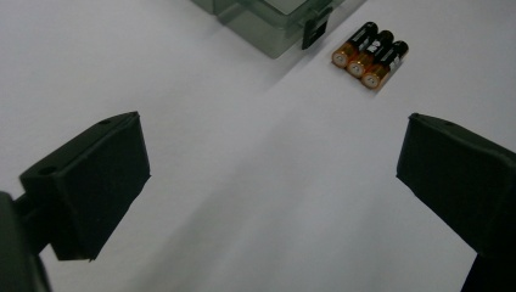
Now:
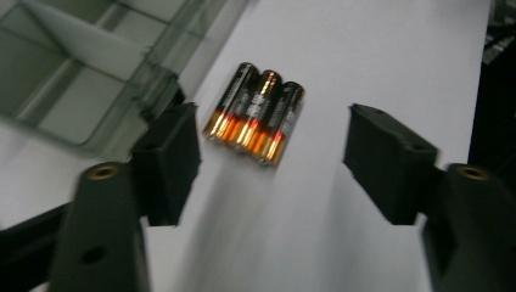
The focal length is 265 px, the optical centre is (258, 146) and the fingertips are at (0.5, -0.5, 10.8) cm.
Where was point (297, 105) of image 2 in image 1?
[402, 56]
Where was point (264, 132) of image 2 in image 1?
[377, 63]
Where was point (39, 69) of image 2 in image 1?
out of view
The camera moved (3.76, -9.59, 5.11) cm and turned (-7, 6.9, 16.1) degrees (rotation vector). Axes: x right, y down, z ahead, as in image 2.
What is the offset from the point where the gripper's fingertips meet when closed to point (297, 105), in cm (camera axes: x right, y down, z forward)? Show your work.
In image 1: (402, 56)
Lens distortion: small
With the camera's turn undone = (402, 56) rotated by (7, -6.9, -16.1) degrees = (336, -9)
Shift in y = -9 − 105 = -114 px
Pixels from centre = -9 − 146 = -155 px
Depth = (focal length × move down − pixels from centre × move ahead) / shift = (265 × (-9.59) − (-155) × 5.11) / (-114) = (-2541.35 − (-792.05)) / (-114) = -1749.3 / (-114) = 15.3 cm
Right of the camera = (x − centre x) × depth / focal length = (297 − 258) × 15.3 / 265 = 2.3 cm
Down from the camera = (y − centre y) × depth / focal length = (105 − 146) × 15.3 / 265 = -2.4 cm
Offset = (right, down, depth) − fingertips = (2.3, -2.4, 15.3) − (0.5, -0.5, 10.8) = (1.8, -1.9, 4.5) cm
If I closed now, would that point be between the fingertips? no
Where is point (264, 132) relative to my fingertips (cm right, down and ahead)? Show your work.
In image 1: (377, 63)
Lens distortion: small
With the camera's turn undone = (377, 63) rotated by (7, -6.9, -16.1) degrees = (314, 4)
Shift in y = 4 − 132 = -128 px
Pixels from centre = 4 − 146 = -142 px
Depth = (focal length × move down − pixels from centre × move ahead) / shift = (265 × (-9.59) − (-142) × 5.11) / (-128) = (-2541.35 − (-725.62)) / (-128) = -1815.73 / (-128) = 14.2 cm
Right of the camera = (x − centre x) × depth / focal length = (264 − 258) × 14.2 / 265 = 0.3 cm
Down from the camera = (y − centre y) × depth / focal length = (132 − 146) × 14.2 / 265 = -0.8 cm
Offset = (right, down, depth) − fingertips = (0.3, -0.8, 14.2) − (0.5, -0.5, 10.8) = (-0.2, -0.3, 3.4) cm
If I closed now, would that point be between the fingertips? no
